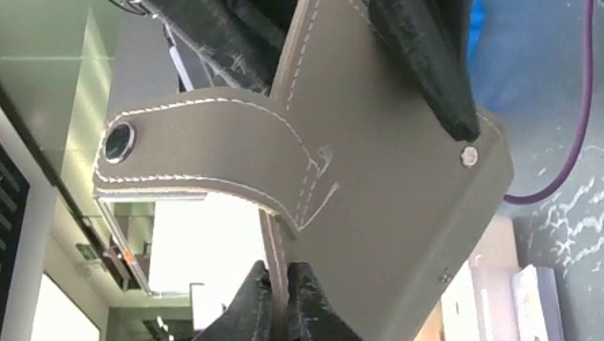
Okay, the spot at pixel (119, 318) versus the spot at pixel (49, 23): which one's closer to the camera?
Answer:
The spot at pixel (49, 23)
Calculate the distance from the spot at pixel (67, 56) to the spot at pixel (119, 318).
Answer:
75.8 inches
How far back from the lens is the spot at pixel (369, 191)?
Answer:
6.3 inches
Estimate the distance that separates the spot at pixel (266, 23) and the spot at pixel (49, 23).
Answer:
135.6 inches
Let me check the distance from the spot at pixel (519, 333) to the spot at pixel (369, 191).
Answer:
19.6 inches
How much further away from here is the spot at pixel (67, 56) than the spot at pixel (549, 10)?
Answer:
111.7 inches
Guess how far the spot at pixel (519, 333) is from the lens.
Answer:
23.2 inches
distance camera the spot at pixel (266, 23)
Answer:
7.5 inches
